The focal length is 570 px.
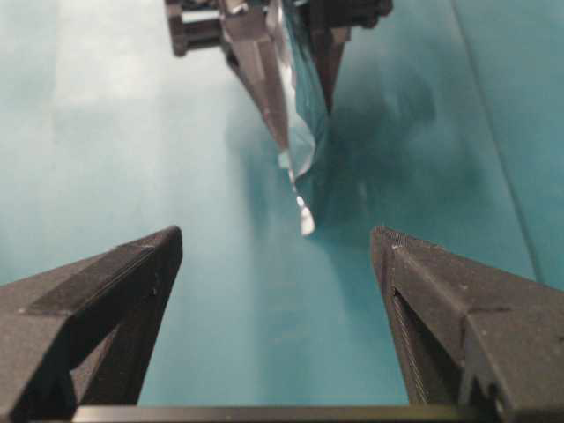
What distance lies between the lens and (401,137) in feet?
1.359

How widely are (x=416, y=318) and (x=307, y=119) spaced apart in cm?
18.0

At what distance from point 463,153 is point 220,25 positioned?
0.189 meters

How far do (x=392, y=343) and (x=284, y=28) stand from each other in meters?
0.200

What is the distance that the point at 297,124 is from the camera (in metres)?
0.292

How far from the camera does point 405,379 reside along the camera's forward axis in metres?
0.126

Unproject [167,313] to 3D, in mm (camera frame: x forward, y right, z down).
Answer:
(380, -73, 62)

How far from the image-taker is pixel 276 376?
14.11 inches

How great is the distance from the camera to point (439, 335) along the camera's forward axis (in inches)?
3.96

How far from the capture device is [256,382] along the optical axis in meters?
0.358

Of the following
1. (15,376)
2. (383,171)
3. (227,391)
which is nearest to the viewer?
(15,376)

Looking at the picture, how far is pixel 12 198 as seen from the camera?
42.2 centimetres

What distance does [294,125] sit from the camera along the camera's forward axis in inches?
11.56

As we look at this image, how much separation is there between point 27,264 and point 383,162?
10.26 inches

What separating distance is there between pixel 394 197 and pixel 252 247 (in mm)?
104

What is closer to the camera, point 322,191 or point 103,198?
point 322,191

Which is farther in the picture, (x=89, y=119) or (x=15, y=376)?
(x=89, y=119)

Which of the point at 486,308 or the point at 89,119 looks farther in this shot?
the point at 89,119

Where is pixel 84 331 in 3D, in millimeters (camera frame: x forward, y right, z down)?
(99, -34, 19)

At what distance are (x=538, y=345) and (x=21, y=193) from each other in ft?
1.356

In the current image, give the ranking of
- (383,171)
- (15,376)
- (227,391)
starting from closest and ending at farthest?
(15,376) < (227,391) < (383,171)

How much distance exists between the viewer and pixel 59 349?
9.0 cm

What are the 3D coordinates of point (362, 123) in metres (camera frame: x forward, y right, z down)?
(0.422, 0.062, -0.071)
